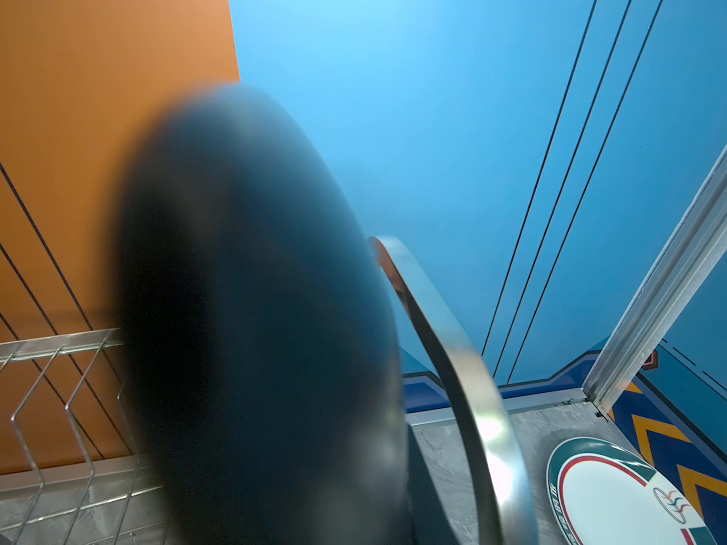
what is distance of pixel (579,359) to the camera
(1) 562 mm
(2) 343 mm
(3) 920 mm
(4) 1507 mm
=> 1
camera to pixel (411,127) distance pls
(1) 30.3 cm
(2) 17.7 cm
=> 1
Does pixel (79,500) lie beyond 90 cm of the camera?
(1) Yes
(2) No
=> 2
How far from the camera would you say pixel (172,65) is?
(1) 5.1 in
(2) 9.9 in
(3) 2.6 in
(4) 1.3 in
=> 2
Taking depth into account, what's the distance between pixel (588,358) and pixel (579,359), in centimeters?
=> 1.9 cm
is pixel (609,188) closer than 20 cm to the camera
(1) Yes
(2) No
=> 2
